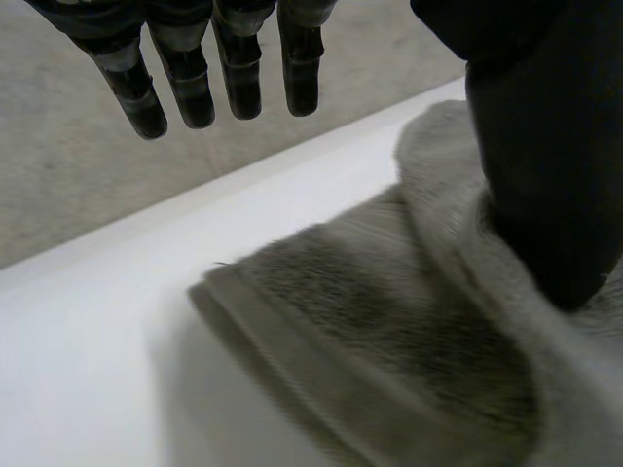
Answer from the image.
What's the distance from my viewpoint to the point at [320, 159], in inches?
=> About 20.8 in
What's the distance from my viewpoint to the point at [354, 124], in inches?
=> About 27.0 in
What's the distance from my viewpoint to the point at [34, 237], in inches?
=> About 20.0 in
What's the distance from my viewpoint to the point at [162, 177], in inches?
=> About 22.4 in
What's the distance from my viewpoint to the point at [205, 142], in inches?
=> About 23.2 in
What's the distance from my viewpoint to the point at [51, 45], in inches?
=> About 18.7 in
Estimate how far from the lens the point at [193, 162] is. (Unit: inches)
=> About 23.1 in
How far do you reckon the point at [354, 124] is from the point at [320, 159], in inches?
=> About 7.6 in
